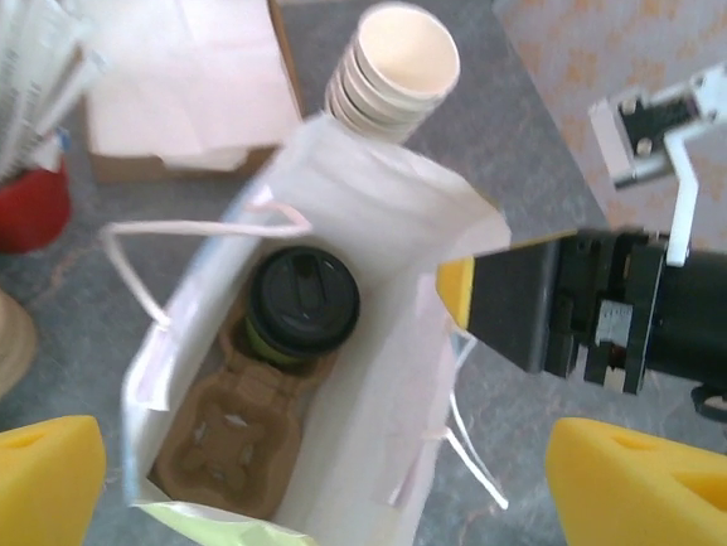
Compared with the left side of the image, does the right side show more or less of the brown cardboard carrier?
A: less B: more
A
Would swinging the camera right bring the brown cardboard carrier closer to the middle of the image?
A: yes B: no
B
